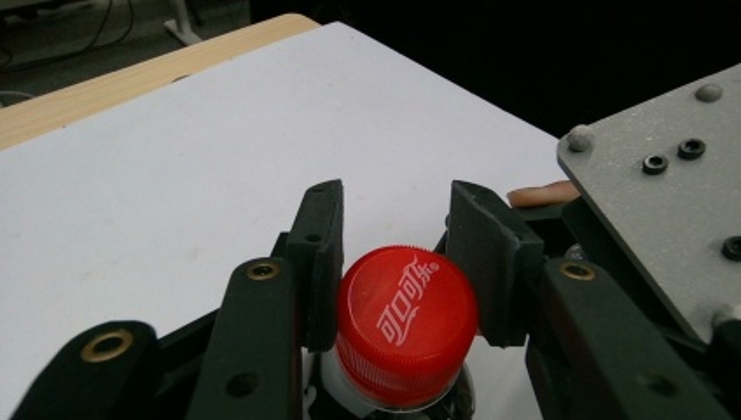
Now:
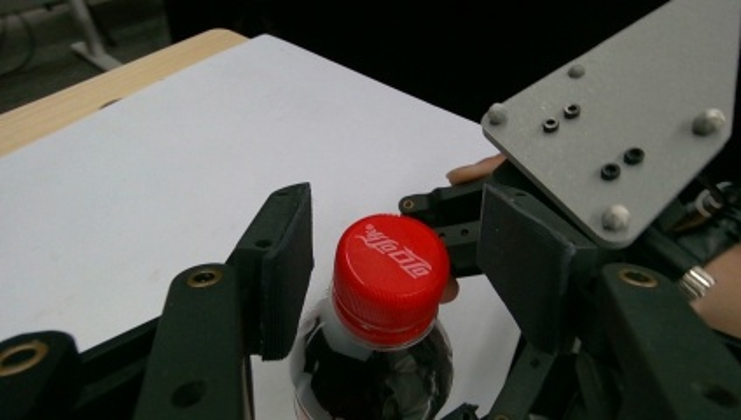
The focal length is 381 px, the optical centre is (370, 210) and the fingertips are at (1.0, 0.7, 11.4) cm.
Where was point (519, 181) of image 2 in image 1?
[595, 226]
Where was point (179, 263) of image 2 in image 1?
[219, 244]
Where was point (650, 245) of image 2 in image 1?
out of view
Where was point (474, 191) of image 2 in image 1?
[538, 220]
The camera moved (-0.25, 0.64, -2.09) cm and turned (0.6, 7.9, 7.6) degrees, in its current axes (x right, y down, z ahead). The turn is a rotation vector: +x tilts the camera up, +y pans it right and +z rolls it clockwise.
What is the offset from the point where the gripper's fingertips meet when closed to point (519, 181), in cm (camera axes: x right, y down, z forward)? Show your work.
In image 1: (595, 226)
Lens distortion: small, but the parallax is too slight for a reliable depth
Depth by eye ≈ 12.5 cm
Right of the camera = (x - centre x) × depth / focal length = (519 - 370) × 12.5 / 381 = 4.9 cm
Down from the camera = (y - centre y) × depth / focal length = (181 - 210) × 12.5 / 381 = -1.0 cm
Offset = (right, down, depth) - fingertips = (4.9, -1.0, 12.5) - (1.0, 0.7, 11.4) = (3.9, -1.7, 1.1) cm
Between the fingers? no
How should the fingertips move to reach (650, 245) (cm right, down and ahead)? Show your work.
In image 1: out of view, so can't triangulate
Depth by eye ≈ 13.0 cm
Right of the camera = (x - centre x) × depth / focal length = (650 - 370) × 13.0 / 381 = 9.6 cm
Down from the camera = (y - centre y) × depth / focal length = (245 - 210) × 13.0 / 381 = 1.2 cm
Offset = (right, down, depth) - fingertips = (9.6, 1.2, 13.0) - (1.0, 0.7, 11.4) = (8.6, 0.5, 1.6) cm
Between the fingers? no
